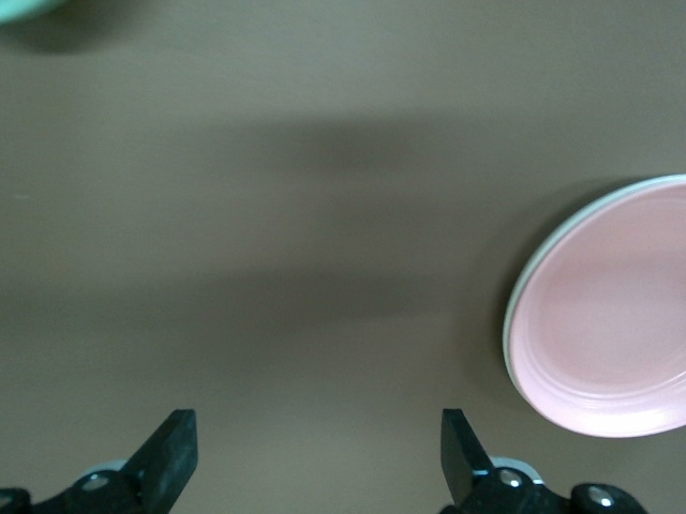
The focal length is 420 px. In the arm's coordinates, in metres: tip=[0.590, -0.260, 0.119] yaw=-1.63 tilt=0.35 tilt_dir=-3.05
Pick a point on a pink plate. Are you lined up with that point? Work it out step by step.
Pink plate: pixel (611, 311)
Spot straight below the gripper: (319, 272)
Gap right in the image ≈ 0.212 m
Gap up in the image ≈ -0.039 m
Image right, in the arm's axes = (cos(yaw), sin(yaw)) = (cos(-1.63), sin(-1.63)) = (-0.059, -0.998)
Image up, in the arm's axes = (-sin(yaw), cos(yaw)) = (0.998, -0.059)
Move = gap right · image right + gap up · image up = 0.212 · (-0.059, -0.998) + (-0.039) · (0.998, -0.059) = (-0.051, -0.209) m
Target = tip + move = (0.590, -0.260) + (-0.051, -0.209) = (0.539, -0.469) m
Distance to move = √((-0.051)² + (-0.209)²) = 0.215 m
Lined up (within 0.02 m)? 0.215 ≥ 0.02, so no
